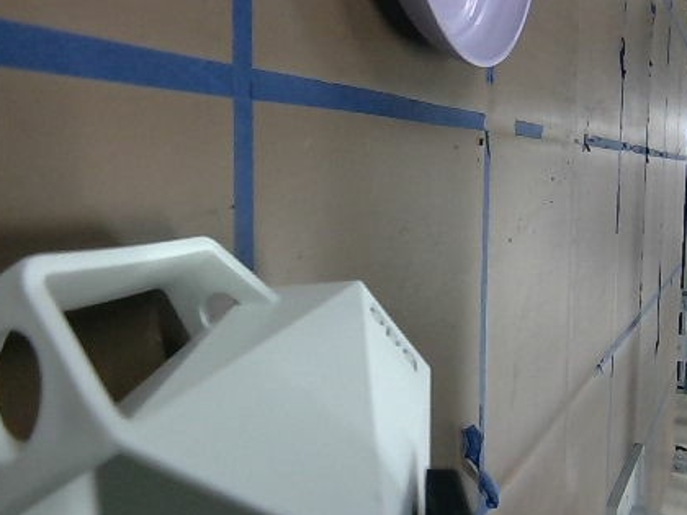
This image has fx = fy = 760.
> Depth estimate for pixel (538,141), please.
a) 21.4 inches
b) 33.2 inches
a)
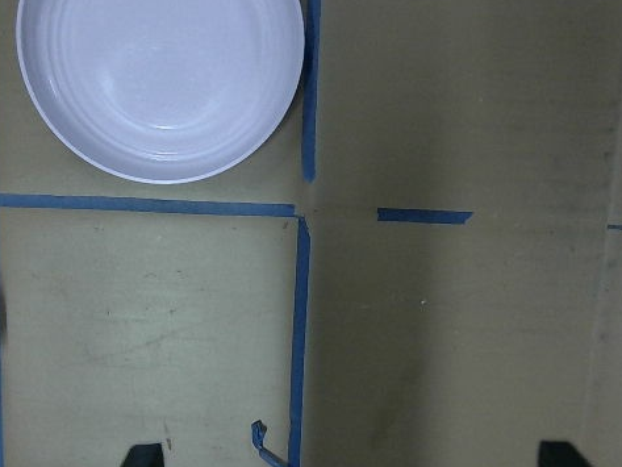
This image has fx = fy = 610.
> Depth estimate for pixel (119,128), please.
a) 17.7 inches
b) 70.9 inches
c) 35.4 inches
a)
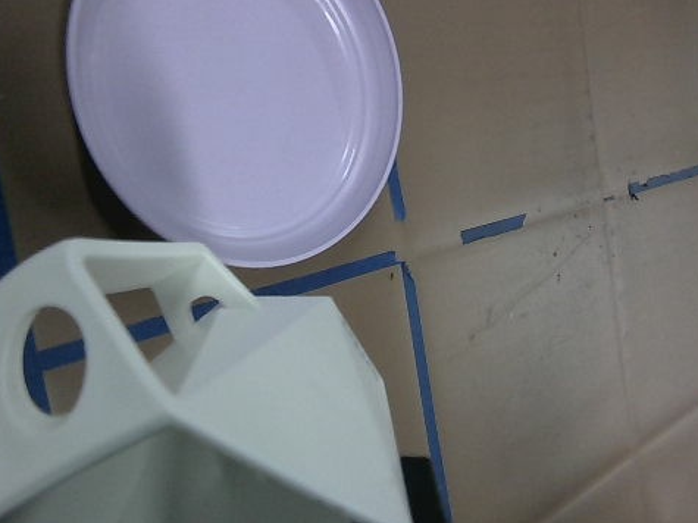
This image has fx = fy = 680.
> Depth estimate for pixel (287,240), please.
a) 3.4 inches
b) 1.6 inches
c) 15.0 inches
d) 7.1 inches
c)
